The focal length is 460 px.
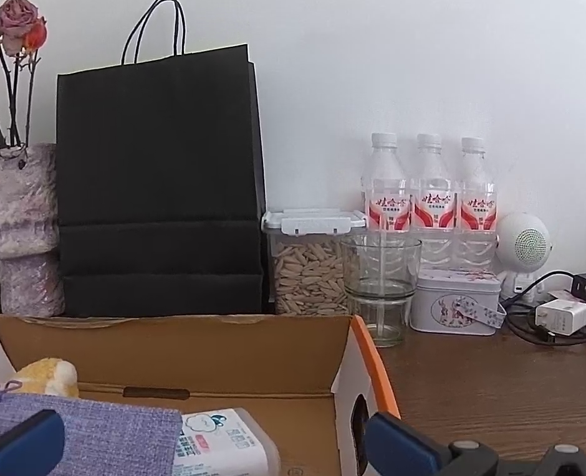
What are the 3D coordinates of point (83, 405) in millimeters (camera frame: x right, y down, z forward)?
(-108, 86, 213)

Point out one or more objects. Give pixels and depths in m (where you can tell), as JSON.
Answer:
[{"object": "tabletop", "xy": [527, 416], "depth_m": 0.323}, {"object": "box", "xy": [347, 353]}, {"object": "pouch", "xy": [91, 446], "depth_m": 0.195}]

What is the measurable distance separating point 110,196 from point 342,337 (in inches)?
13.28

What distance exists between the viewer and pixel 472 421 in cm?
32.4

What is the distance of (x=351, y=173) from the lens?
631mm

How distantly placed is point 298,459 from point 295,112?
465 millimetres

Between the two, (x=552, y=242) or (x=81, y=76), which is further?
(x=552, y=242)

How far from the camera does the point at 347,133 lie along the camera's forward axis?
62.3 cm

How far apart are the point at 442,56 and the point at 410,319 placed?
0.369m

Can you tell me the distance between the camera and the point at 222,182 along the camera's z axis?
0.520 m

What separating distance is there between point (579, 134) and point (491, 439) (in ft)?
1.749

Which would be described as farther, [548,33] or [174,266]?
[548,33]

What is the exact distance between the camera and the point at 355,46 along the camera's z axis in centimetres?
60.5

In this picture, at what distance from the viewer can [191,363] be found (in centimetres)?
36.0

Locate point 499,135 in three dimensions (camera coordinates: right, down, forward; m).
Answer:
(0.300, -0.154, 0.616)

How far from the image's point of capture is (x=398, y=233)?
0.566m

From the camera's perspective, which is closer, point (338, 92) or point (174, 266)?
point (174, 266)

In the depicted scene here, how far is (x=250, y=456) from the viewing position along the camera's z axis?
0.221 m
